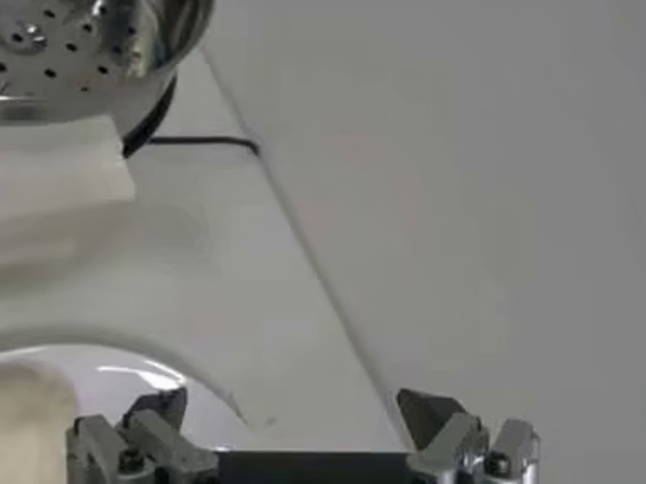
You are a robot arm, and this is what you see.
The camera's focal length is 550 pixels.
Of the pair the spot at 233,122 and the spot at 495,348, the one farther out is the spot at 233,122.
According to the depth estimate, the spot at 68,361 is 36 cm from the camera.
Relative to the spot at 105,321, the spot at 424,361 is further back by 10 cm.
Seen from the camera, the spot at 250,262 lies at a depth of 51 cm.
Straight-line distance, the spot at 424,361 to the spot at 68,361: 30 cm.
